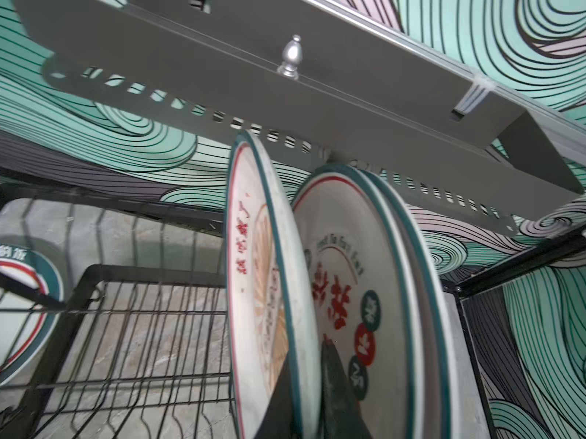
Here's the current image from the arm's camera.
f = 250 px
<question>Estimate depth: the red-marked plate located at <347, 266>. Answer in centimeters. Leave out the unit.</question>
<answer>12.7</answer>
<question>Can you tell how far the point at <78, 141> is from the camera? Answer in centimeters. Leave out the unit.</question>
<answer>40.4</answer>
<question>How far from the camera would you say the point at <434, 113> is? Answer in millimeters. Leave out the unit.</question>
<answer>262</answer>
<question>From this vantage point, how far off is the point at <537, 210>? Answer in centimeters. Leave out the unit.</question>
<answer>19.5</answer>
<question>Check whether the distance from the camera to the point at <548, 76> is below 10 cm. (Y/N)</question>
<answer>N</answer>
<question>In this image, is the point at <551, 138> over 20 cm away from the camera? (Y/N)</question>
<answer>Y</answer>
